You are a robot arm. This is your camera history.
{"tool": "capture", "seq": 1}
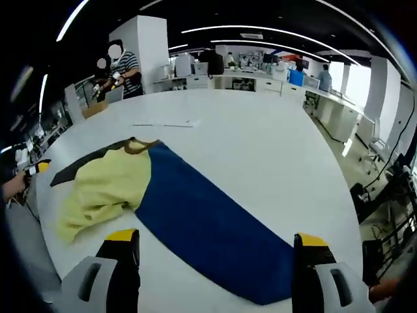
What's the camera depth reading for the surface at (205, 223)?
About 7.4in
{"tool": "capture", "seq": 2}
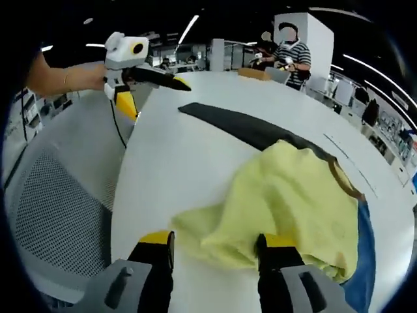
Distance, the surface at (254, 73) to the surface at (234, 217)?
About 52.1in
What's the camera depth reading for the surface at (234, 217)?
About 5.8in
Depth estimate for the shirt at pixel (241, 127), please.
About 12.6in
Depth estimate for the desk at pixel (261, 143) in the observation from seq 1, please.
About 13.5in
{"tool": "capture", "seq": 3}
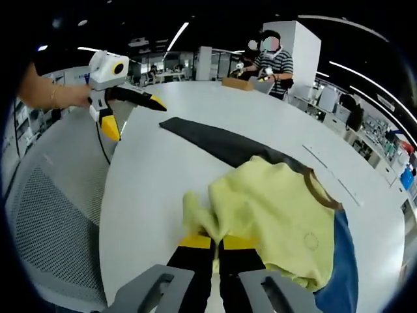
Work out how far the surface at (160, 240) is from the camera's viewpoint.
About 6.4in
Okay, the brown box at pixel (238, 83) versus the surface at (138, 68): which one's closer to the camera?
The brown box at pixel (238, 83)
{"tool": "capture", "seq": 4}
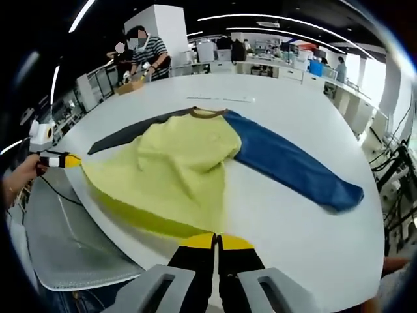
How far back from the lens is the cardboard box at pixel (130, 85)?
About 37.8in
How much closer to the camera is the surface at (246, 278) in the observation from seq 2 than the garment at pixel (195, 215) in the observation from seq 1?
3.5in
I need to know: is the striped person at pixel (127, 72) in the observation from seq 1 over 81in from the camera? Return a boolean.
False
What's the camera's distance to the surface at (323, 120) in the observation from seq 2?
About 17.5in
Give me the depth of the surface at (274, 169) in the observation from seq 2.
About 7.5in
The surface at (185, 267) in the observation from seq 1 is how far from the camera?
About 5.5in
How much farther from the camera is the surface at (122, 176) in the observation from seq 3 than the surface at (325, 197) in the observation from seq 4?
1.9in
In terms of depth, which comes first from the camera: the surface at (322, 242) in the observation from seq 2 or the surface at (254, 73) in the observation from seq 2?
The surface at (322, 242) in the observation from seq 2
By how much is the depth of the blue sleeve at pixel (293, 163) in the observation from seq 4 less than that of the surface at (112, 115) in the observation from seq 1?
17.2in
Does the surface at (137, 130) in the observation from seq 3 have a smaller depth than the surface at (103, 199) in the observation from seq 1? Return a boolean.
False
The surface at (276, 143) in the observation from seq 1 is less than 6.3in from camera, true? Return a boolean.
False
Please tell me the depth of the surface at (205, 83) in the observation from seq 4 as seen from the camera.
About 28.0in
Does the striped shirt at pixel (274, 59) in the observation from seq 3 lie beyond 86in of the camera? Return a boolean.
False
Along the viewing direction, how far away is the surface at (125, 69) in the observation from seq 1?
About 39.3in
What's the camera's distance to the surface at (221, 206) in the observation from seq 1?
About 8.2in
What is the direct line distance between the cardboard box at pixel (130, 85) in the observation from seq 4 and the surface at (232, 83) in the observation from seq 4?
About 39.3in
